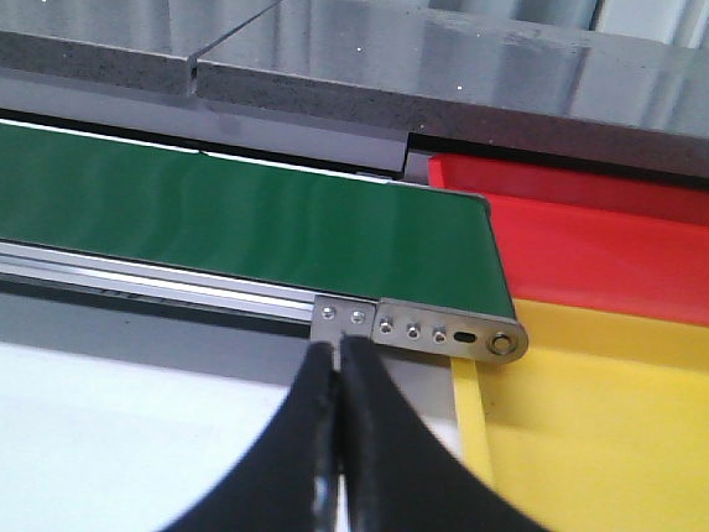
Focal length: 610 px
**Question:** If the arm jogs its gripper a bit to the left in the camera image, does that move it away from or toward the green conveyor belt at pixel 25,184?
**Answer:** Toward

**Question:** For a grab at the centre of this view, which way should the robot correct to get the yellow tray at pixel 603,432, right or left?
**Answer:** Right

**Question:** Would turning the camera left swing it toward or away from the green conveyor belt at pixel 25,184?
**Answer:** Toward

